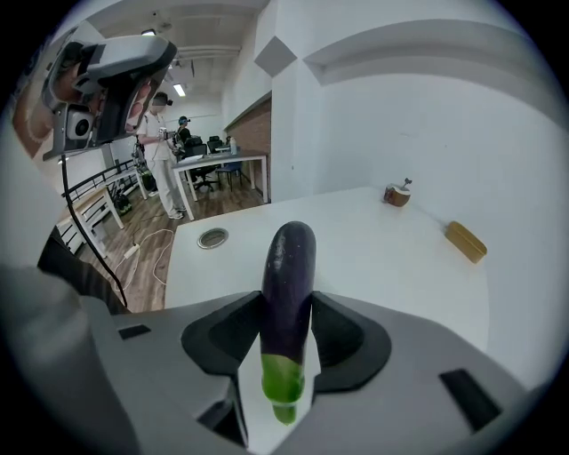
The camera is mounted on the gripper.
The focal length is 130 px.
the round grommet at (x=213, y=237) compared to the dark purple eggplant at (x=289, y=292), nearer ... dark purple eggplant
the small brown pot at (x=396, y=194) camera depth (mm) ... 414
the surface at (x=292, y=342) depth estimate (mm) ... 89
